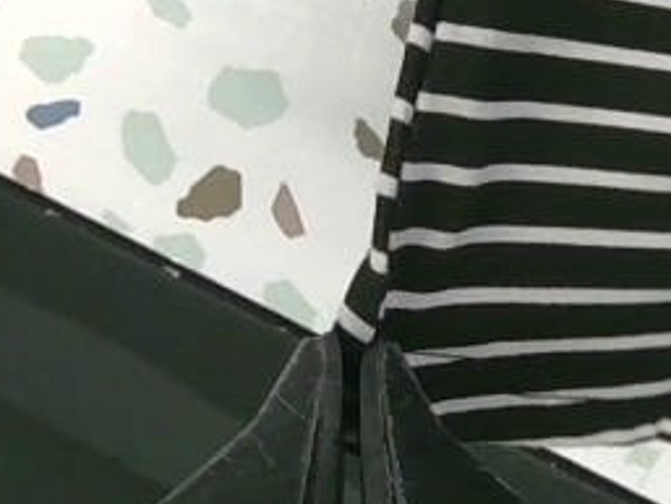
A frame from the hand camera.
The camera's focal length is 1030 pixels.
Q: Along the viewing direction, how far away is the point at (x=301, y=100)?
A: 23.3 cm
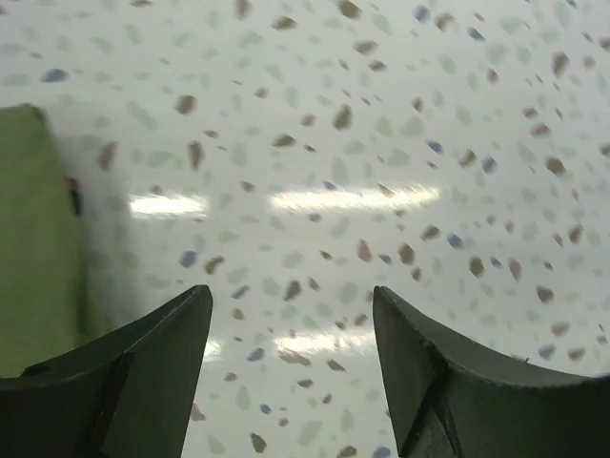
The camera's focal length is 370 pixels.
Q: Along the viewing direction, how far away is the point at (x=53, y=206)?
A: 24.6 cm
